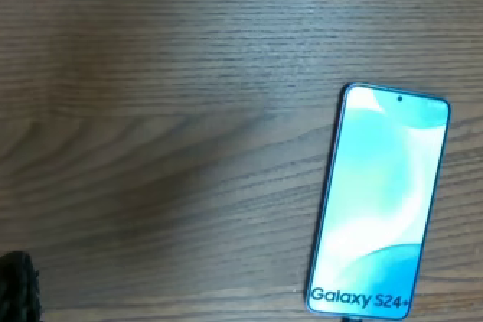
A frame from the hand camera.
- Given the gripper's current pointing direction, how far ahead of the fingertips is the phone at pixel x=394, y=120? Answer in metres.
- 0.205 m.
- State whether the phone appears left or right of the gripper.
- Right.
